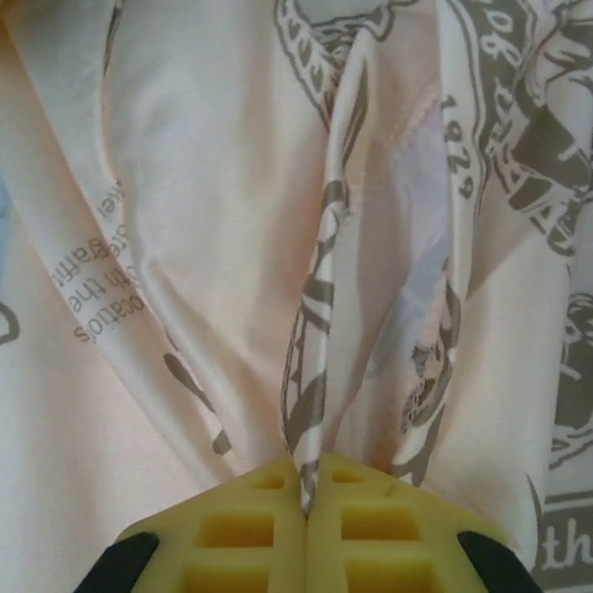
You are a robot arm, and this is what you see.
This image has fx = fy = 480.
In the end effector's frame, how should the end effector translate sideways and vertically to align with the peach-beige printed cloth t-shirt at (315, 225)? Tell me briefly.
You'd move 2 mm to the right and 42 mm up.
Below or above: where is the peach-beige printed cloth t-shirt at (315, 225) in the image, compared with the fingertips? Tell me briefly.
The peach-beige printed cloth t-shirt at (315, 225) appears above the fingertips in the image.
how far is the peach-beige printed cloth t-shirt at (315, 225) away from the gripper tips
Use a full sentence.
The straight-line distance between the gripper tips and the peach-beige printed cloth t-shirt at (315, 225) is 52 mm.
